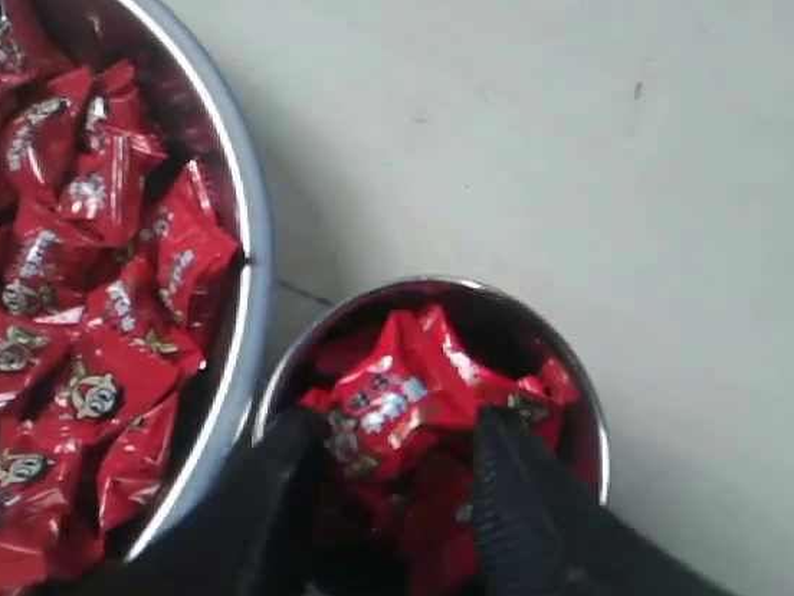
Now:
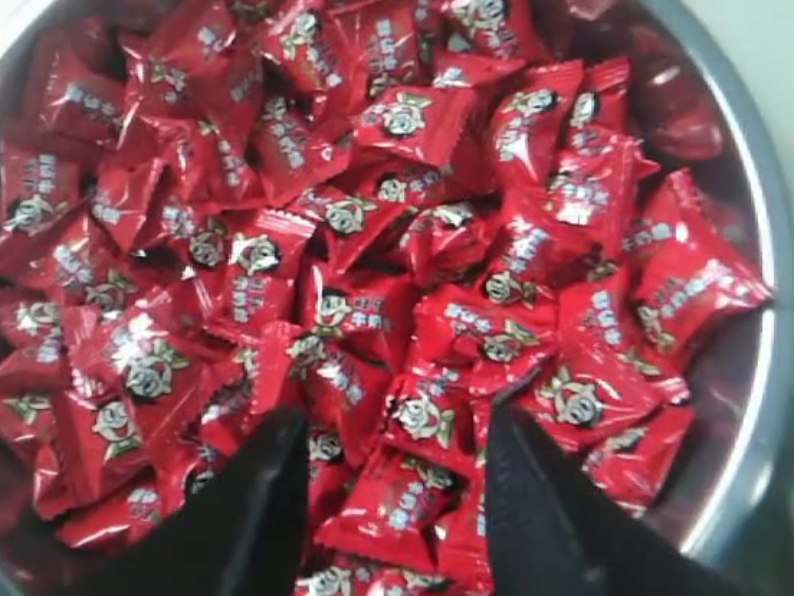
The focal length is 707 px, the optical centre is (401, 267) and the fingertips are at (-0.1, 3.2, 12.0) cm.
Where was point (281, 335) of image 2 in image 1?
out of view
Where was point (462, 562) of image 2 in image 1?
out of view
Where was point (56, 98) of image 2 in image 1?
out of view
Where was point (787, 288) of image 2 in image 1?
[262, 245]
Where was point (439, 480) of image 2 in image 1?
out of view
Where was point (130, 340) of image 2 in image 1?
out of view
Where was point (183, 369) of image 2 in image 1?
out of view
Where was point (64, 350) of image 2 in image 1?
out of view
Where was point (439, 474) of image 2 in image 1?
out of view
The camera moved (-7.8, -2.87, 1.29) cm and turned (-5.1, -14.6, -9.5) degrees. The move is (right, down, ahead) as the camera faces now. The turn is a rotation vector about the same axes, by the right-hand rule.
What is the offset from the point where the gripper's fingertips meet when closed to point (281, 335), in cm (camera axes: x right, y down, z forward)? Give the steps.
Match in image 1: out of view, so can't triangulate
Depth: about 19.4 cm
Right of the camera = (x - centre x) * depth / focal length = (281 - 401) * 19.4 / 707 = -3.3 cm
Down from the camera = (y - centre y) * depth / focal length = (335 - 267) * 19.4 / 707 = 1.9 cm
Offset = (right, down, depth) - fingertips = (-3.3, 1.9, 19.4) - (-0.1, 3.2, 12.0) = (-3.2, -1.3, 7.4) cm
Between the fingers? no
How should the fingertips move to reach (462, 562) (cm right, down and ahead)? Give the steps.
Match in image 1: out of view, so can't triangulate
Depth: about 17.0 cm
Right of the camera = (x - centre x) * depth / focal length = (462 - 401) * 17.0 / 707 = 1.5 cm
Down from the camera = (y - centre y) * depth / focal length = (562 - 267) * 17.0 / 707 = 7.1 cm
Offset = (right, down, depth) - fingertips = (1.5, 7.1, 17.0) - (-0.1, 3.2, 12.0) = (1.6, 3.9, 5.0) cm
Between the fingers? no
